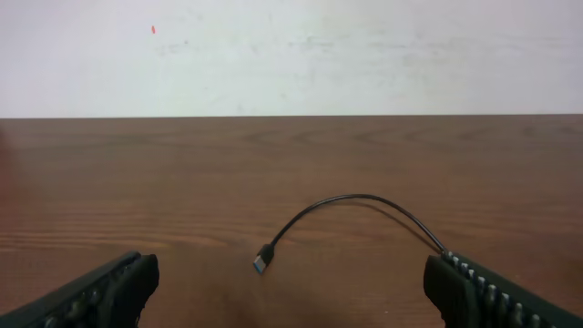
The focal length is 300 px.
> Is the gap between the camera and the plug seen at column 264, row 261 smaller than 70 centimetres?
yes
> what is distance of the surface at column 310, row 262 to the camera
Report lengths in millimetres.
301 millimetres
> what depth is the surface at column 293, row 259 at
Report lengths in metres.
0.305 metres
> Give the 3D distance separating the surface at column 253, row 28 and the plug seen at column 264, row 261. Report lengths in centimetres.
41.2 centimetres
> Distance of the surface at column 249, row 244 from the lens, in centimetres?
32.1 centimetres
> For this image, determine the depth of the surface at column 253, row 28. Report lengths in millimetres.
524 millimetres
